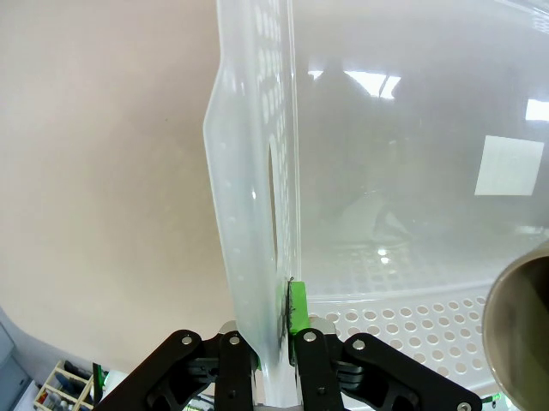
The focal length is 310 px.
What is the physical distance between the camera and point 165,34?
0.473ft

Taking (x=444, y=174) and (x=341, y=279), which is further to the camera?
(x=341, y=279)

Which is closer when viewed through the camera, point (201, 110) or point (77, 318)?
point (201, 110)

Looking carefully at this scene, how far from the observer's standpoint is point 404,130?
0.153 metres

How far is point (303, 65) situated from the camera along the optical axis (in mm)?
144

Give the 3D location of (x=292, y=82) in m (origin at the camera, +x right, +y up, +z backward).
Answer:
(0.010, 0.064, -0.149)

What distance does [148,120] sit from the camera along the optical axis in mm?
170

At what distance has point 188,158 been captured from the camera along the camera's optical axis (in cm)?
17.9

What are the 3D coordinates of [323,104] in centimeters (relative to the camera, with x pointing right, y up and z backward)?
(2.6, 5.4, -15.3)

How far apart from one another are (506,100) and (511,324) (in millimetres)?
121

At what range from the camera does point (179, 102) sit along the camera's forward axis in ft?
0.534

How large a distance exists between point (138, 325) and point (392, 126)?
278mm

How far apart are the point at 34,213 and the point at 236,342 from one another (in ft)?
0.797

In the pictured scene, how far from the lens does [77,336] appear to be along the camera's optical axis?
1.026 feet

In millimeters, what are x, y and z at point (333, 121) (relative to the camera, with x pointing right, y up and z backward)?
(31, 46, -157)

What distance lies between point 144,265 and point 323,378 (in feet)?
0.617

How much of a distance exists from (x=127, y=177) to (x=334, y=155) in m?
0.134

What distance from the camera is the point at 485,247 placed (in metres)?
0.181

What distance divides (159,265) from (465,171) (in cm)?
22.0

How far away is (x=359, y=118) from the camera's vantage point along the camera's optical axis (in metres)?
0.154

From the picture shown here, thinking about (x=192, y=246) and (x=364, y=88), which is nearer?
(x=364, y=88)

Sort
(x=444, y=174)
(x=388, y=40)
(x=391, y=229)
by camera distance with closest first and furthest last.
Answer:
1. (x=388, y=40)
2. (x=444, y=174)
3. (x=391, y=229)

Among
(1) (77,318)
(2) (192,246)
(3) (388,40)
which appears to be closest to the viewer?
(3) (388,40)
